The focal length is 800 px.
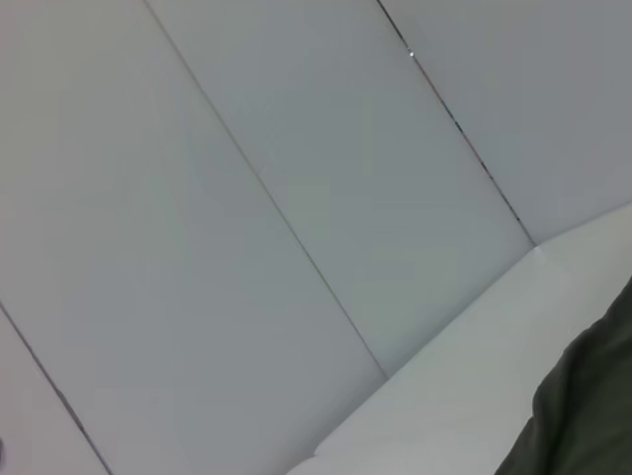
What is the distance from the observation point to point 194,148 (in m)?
1.07

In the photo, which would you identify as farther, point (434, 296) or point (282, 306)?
point (434, 296)

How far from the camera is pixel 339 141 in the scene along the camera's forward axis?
1.20 metres

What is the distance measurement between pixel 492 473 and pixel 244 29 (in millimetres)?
788

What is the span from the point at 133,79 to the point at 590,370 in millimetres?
694

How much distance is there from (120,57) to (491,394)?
2.118 feet

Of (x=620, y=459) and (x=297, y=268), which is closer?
(x=620, y=459)

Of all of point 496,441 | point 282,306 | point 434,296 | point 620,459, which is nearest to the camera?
point 620,459

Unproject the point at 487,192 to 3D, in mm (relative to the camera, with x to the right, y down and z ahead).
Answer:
(275, -73, 1304)

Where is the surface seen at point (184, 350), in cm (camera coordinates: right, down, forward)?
(-15.8, 13.6, 96.2)

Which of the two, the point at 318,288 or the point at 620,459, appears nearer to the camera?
the point at 620,459

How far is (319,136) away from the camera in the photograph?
118.6 centimetres

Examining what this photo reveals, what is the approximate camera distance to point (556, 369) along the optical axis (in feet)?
2.16

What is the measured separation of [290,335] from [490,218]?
0.42 metres

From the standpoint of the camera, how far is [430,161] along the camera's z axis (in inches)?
49.99

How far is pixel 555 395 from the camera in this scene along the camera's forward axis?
59.9 centimetres

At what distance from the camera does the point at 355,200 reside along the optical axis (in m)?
1.18

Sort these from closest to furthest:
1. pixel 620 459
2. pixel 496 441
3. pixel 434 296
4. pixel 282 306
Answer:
1. pixel 620 459
2. pixel 496 441
3. pixel 282 306
4. pixel 434 296

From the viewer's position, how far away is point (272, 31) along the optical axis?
1202mm

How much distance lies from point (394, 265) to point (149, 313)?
0.38m

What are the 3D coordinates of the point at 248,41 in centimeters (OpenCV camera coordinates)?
(-9.9, -28.5, 117.6)

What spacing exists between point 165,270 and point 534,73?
0.61m

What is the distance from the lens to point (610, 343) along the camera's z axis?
674mm
